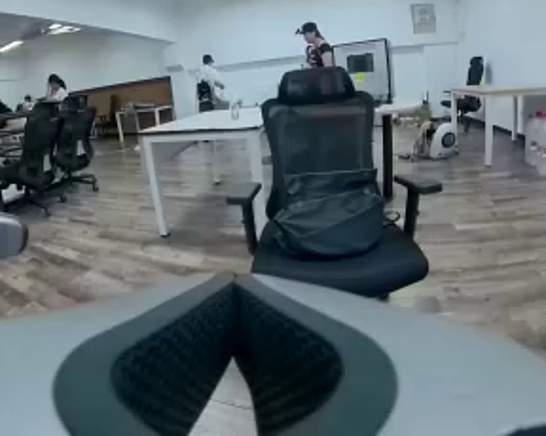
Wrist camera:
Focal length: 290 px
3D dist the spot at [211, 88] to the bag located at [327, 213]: 4.29 m
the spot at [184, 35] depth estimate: 4.97 m
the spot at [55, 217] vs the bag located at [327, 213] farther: the spot at [55, 217]
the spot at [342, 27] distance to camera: 4.52 m
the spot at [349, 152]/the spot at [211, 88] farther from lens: the spot at [211, 88]
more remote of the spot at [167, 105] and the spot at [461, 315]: the spot at [167, 105]
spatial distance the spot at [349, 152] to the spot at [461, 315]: 0.87 m
